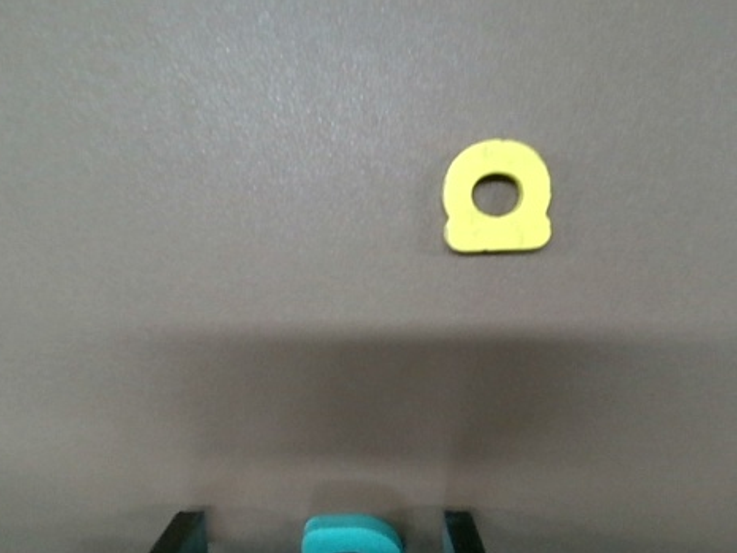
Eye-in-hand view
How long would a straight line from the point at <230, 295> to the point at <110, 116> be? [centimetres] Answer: 5.2 cm
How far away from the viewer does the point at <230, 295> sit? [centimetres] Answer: 15.1 cm
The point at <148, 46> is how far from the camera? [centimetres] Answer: 14.7 cm
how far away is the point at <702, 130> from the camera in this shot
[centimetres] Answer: 14.7 cm
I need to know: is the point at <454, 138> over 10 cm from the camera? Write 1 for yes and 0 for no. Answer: 1
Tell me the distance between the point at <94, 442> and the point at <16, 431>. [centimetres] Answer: 2.0 cm
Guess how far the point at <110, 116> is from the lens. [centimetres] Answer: 14.8 cm
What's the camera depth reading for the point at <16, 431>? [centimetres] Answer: 15.3 cm
